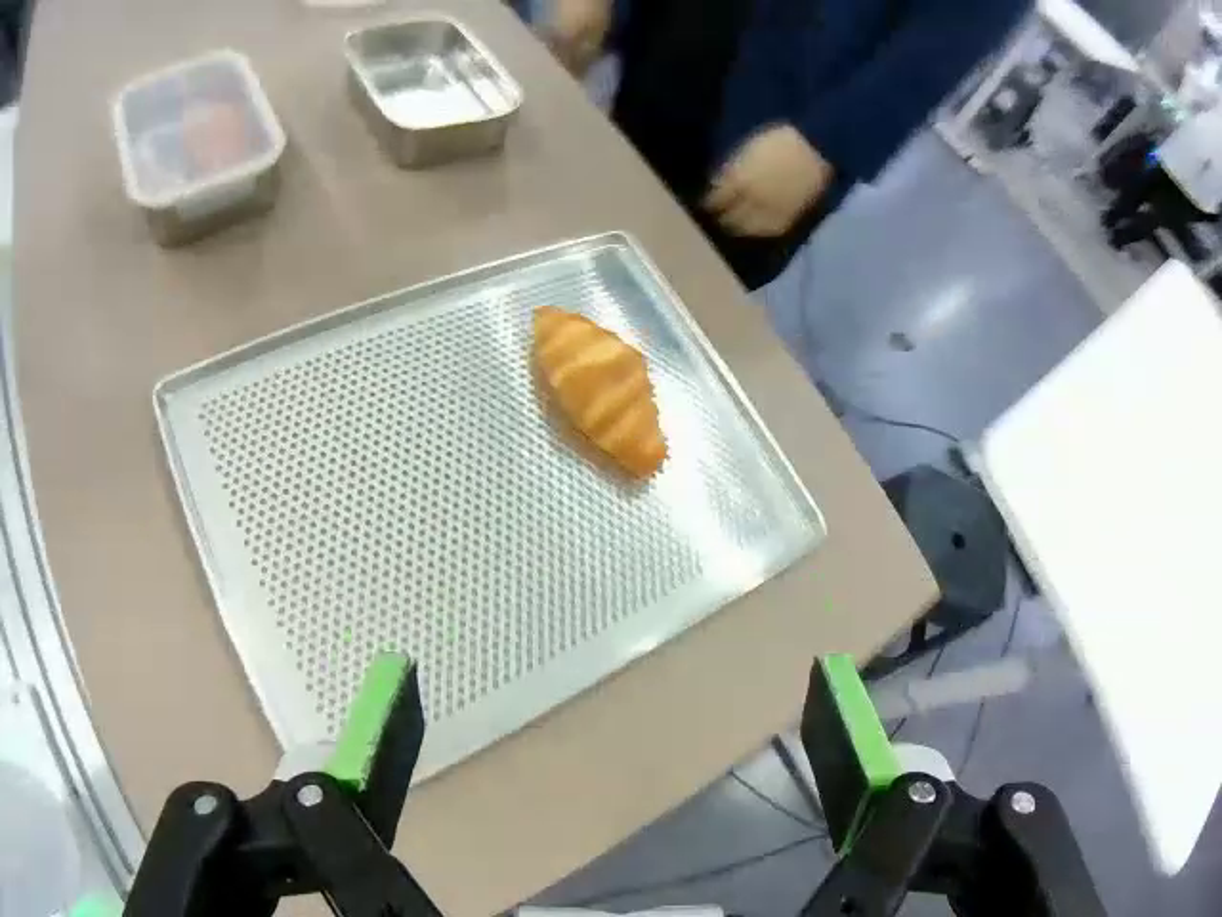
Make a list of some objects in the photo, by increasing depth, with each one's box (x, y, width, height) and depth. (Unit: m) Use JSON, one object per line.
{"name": "perforated metal tray", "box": [155, 233, 670, 545], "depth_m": 0.441}
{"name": "croissant", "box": [535, 308, 131, 172], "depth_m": 0.463}
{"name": "clear lidded container", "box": [113, 50, 173, 195], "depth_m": 0.466}
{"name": "square metal container", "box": [346, 17, 177, 151], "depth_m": 0.607}

